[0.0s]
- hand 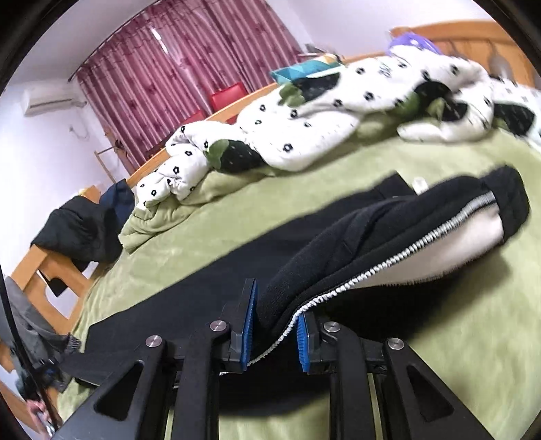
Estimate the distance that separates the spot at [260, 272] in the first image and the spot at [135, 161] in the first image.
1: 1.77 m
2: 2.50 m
2
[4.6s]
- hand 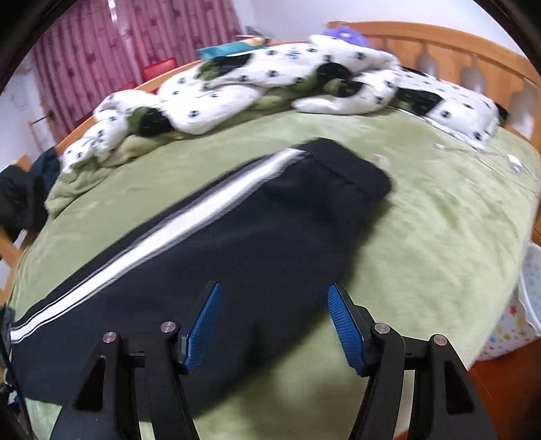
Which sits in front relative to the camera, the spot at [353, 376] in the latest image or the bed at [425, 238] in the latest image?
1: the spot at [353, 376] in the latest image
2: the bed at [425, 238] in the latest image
1
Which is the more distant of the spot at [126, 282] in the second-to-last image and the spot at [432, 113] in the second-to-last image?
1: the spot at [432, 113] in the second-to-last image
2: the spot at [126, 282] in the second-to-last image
2
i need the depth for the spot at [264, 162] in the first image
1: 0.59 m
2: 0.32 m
1
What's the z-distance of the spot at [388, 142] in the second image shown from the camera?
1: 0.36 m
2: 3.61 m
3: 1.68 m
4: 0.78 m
1
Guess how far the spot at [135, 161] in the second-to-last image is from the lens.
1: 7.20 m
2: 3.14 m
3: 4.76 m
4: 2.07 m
4
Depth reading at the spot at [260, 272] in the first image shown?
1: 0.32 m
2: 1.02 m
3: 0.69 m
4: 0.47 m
1
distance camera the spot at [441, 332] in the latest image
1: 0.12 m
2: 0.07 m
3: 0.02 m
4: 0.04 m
1
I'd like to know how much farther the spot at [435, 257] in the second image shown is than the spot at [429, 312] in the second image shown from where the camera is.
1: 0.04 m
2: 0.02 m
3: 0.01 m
1
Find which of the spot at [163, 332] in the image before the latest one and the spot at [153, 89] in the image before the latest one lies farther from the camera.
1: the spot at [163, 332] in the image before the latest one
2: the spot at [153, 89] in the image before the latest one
2
